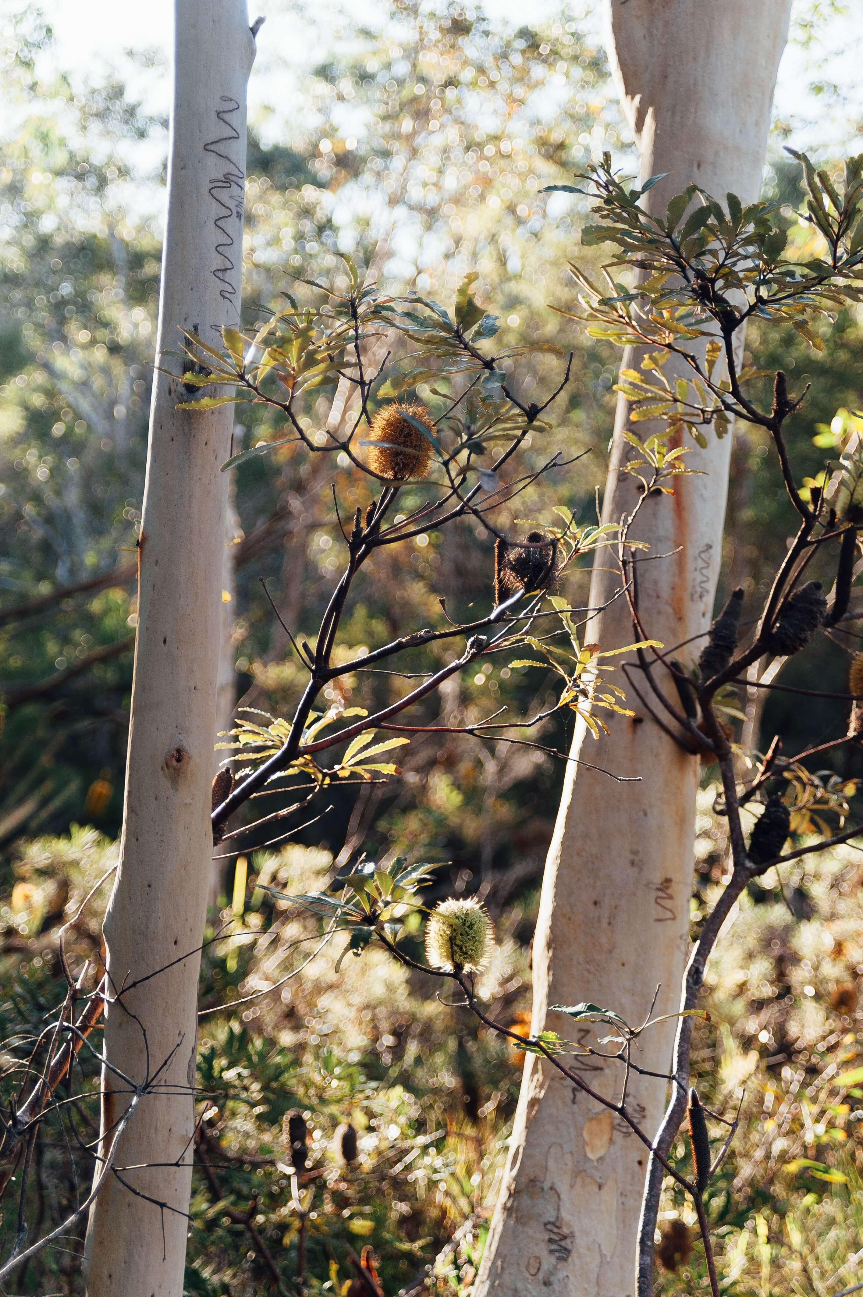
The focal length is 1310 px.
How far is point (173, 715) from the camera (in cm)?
133.8
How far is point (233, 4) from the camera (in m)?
1.389
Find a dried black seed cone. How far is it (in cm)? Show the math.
Position in the image: (698, 1142)
Opposite edges: (693, 1090), (704, 1191)
Span in pixels = sqrt((704 - 693)^2 + (1191 - 1090)^2) = 102 px
Actual span ≈ 10.0 cm
Distance from the camera = focal length * actual span / span in pixels = 1310 * 10.0 / 102 = 128.4 cm
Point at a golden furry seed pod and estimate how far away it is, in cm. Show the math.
Position in the image: (400, 441)
Opposite edges: (395, 481), (405, 402)
Span in pixels = sqrt((405 - 395)^2 + (481 - 402)^2) = 80 px
Actual span ≈ 8.0 cm
Distance from the camera = focal length * actual span / span in pixels = 1310 * 8.0 / 80 = 131.0 cm
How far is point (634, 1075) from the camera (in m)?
1.634
